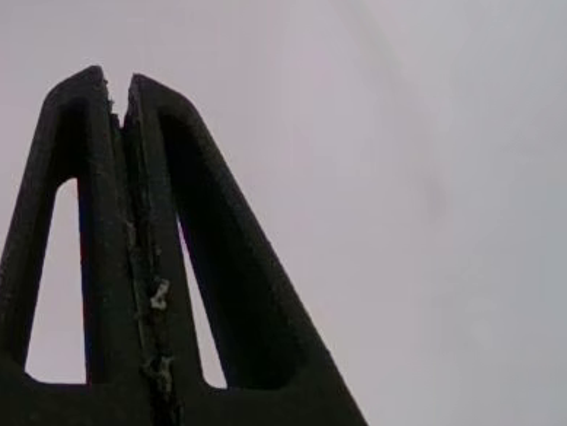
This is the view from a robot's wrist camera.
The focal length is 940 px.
> How distant is pixel (429, 137) from pixel (448, 358)? Report lengths in cm. Answer in a sentence.
The distance is about 9.4 cm.
> How distant is pixel (538, 206) from pixel (439, 15)? Report lengths in cm. Answer in a sentence.
The distance is about 7.4 cm.
> How distant is pixel (398, 375) from pixel (491, 139)? Report lengths in cm. Answer in a sentence.
The distance is about 11.8 cm.
> what is distance of pixel (439, 15) to the camera
Report lengths in cm. Tell me briefly.
Approximately 34.1 cm.
> From the camera, how far is pixel (344, 324)? Report lengths in cm. Tell me briefly.
42.4 cm.
